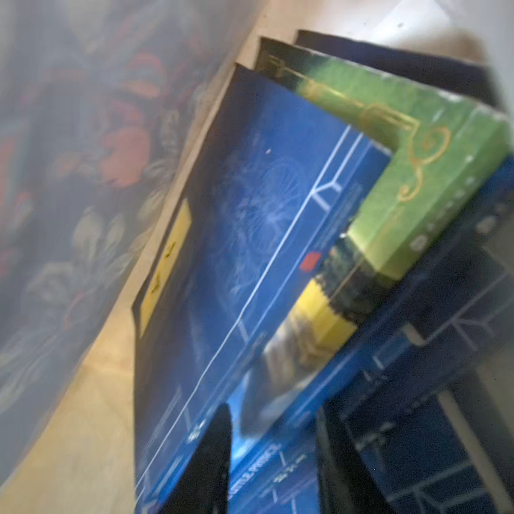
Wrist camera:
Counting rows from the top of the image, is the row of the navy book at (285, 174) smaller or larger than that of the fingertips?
smaller

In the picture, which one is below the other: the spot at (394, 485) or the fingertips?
the spot at (394, 485)

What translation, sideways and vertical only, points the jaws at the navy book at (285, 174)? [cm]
right 0.3, up 6.5

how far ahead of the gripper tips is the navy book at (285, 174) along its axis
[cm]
4.4

